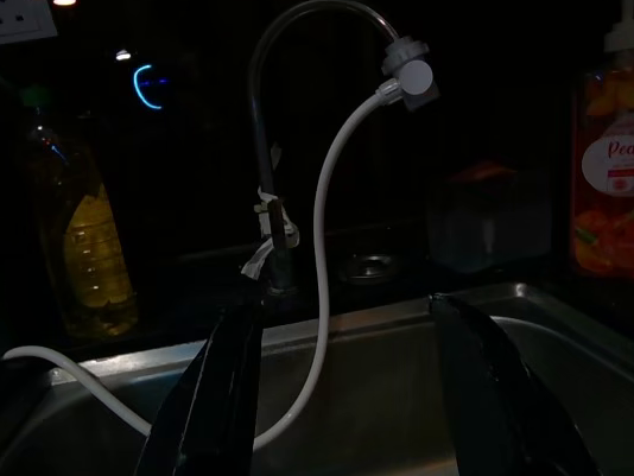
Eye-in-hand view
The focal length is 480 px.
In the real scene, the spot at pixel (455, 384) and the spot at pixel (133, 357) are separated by 18 inches, point to point.
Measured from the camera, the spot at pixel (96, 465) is 17 inches away.
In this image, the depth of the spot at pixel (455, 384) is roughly 4 inches.
